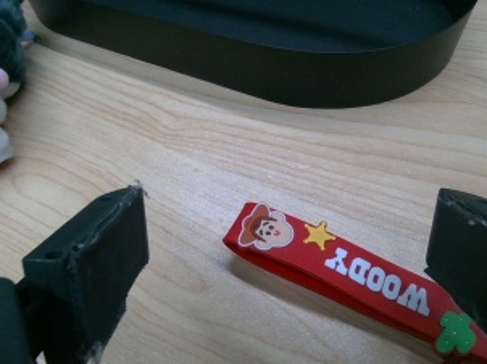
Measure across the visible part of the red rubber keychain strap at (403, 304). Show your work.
Actual size ≈ 1.7 cm
Endpoints: (394, 325), (418, 276)
Size in the image = √((418 - 394)² + (325 - 276)²) = 55 px
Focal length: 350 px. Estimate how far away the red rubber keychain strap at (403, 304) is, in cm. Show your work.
Distance from the camera = focal length × actual size / size in the image = 350 × 1.7 / 55 = 10.8 cm
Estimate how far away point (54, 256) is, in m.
0.061
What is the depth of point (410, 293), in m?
0.104
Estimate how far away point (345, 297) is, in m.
0.106
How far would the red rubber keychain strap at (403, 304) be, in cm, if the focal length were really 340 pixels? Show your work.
Distance from the camera = focal length × actual size / size in the image = 340 × 1.7 / 55 = 10.5 cm
